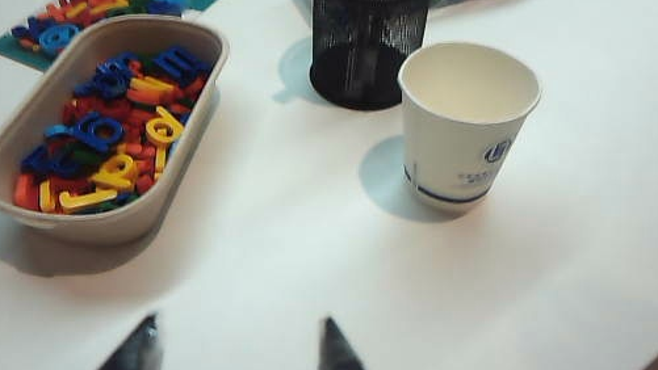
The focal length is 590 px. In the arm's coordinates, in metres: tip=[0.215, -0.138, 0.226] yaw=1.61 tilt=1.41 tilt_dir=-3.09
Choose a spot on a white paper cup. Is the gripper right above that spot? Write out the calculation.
White paper cup: pixel (465, 123)
Going straight down, the gripper lands: below the image
Gap right in the image ≈ 0.084 m
Gap up in the image ≈ 0.179 m
Image right, in the arm's axes = (cos(yaw), sin(yaw)) = (cos(1.61), sin(1.61)) = (-0.039, 0.999)
Image up, in the arm's axes = (-sin(yaw), cos(yaw)) = (-0.999, -0.039)
Move = gap right · image right + gap up · image up = 0.084 · (-0.039, 0.999) + 0.179 · (-0.999, -0.039) = (-0.182, 0.077) m
Goal = tip + move = (0.215, -0.138) + (-0.182, 0.077) = (0.033, -0.061) m
Distance to move = √((-0.182)² + 0.077²) = 0.198 m
Lined up (within 0.02 m)? 0.198 ≥ 0.02, so no
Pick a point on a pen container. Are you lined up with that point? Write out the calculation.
Pen container: pixel (369, 22)
Going straight down, the gripper lands: below the image
Gap right in the image ≈ 0.045 m
Gap up in the image ≈ 0.282 m
Image right, in the arm's axes = (cos(yaw), sin(yaw)) = (cos(1.61), sin(1.61)) = (-0.039, 0.999)
Image up, in the arm's axes = (-sin(yaw), cos(yaw)) = (-0.999, -0.039)
Move = gap right · image right + gap up · image up = 0.045 · (-0.039, 0.999) + 0.282 · (-0.999, -0.039) = (-0.283, 0.034) m
Goal = tip + move = (0.215, -0.138) + (-0.283, 0.034) = (-0.068, -0.104) m
Distance to move = √((-0.283)² + 0.034²) = 0.285 m
Lined up (within 0.02 m)? 0.285 ≥ 0.02, so no
